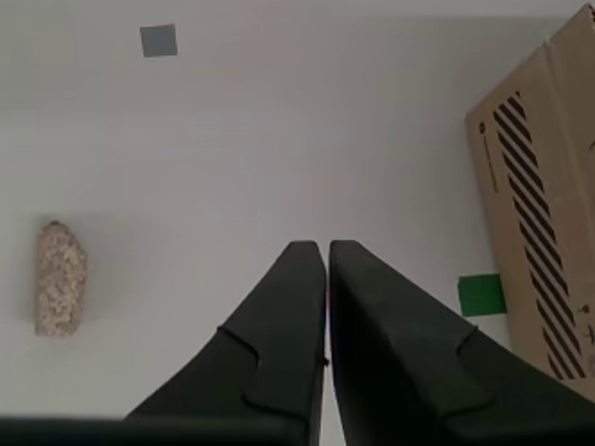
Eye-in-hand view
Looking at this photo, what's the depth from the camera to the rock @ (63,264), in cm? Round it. 39 cm
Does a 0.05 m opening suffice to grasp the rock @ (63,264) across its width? yes
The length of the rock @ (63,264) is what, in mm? 62 mm
